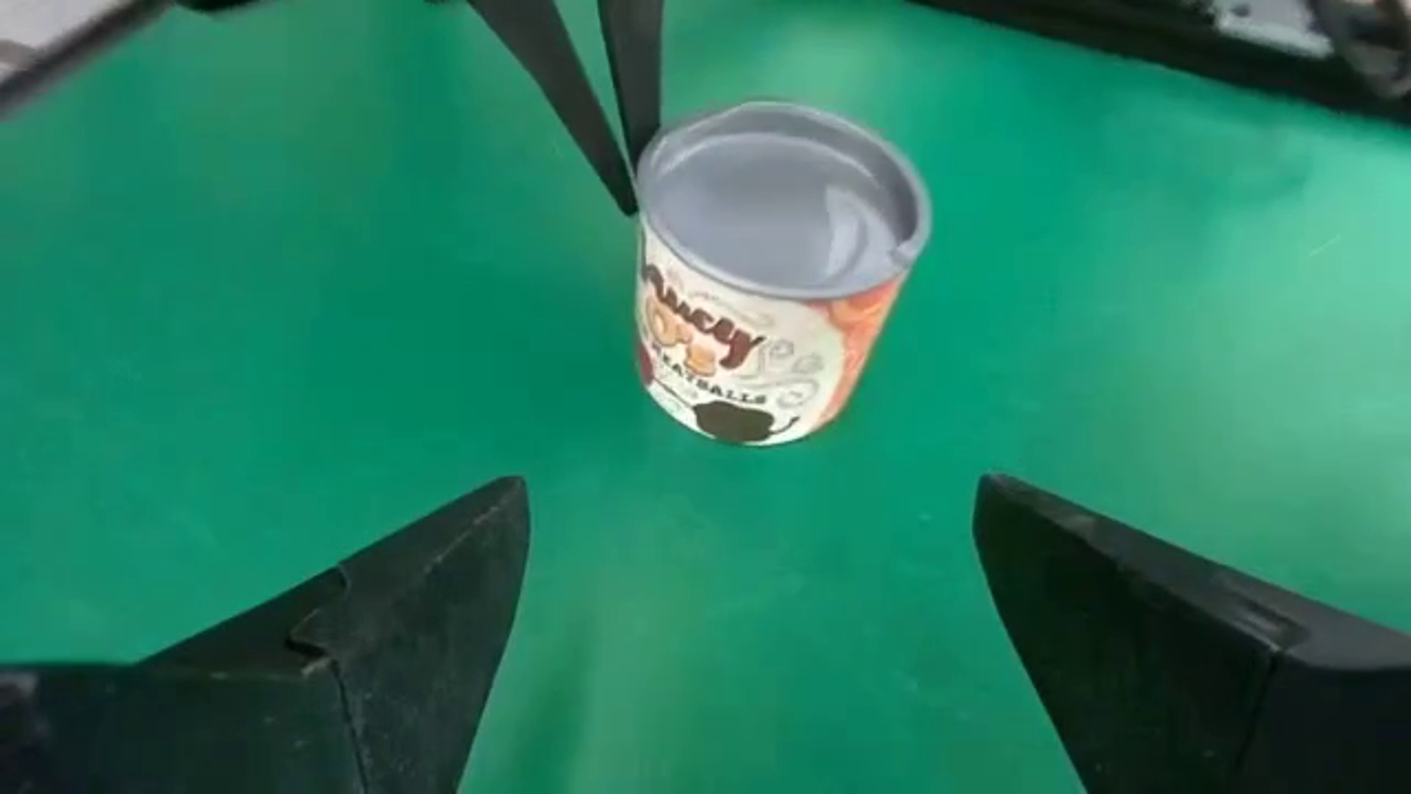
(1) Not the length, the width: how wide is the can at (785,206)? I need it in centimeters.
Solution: Around 5.7 cm.
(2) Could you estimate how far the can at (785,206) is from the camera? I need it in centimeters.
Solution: Around 15.6 cm.
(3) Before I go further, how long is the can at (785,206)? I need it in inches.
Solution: Around 3.2 in.
